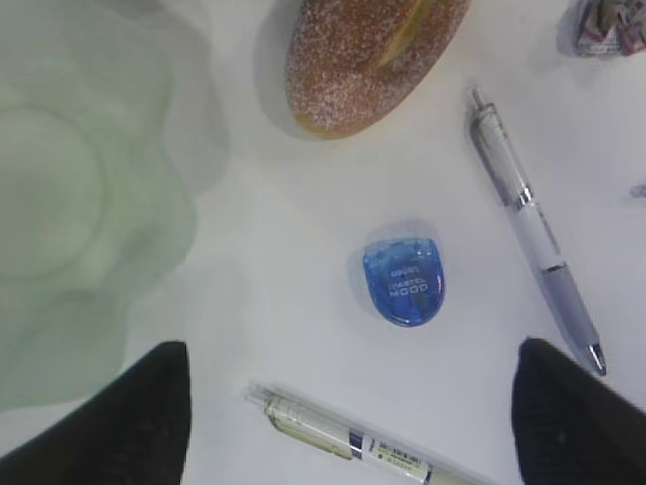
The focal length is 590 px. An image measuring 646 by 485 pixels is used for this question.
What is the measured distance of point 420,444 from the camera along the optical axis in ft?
0.95

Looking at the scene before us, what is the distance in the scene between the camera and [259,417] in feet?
0.99

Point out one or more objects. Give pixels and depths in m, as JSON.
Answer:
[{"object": "blue pencil sharpener", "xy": [404, 281], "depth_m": 0.273}, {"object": "bread", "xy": [380, 42], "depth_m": 0.238}, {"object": "cream pen", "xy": [389, 455], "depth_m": 0.284}]

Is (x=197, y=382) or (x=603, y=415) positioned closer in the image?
(x=603, y=415)

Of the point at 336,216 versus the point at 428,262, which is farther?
the point at 336,216

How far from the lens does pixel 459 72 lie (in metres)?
0.29

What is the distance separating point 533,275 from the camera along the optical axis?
28.5 centimetres

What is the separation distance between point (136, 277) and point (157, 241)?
2.1 cm

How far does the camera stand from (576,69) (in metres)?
0.28

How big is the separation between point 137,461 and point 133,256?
225mm

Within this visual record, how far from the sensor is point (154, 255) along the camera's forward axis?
12.06 inches

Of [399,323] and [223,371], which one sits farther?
[223,371]

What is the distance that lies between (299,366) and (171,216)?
0.330 feet

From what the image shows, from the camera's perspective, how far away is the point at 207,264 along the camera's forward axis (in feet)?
1.00

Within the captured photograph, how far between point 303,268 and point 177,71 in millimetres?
121

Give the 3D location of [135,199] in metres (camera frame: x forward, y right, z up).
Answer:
(0.308, -0.097, 0.022)

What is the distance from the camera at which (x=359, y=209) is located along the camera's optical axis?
295mm

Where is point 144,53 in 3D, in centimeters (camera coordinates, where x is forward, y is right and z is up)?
(30.8, -9.2, 9.8)
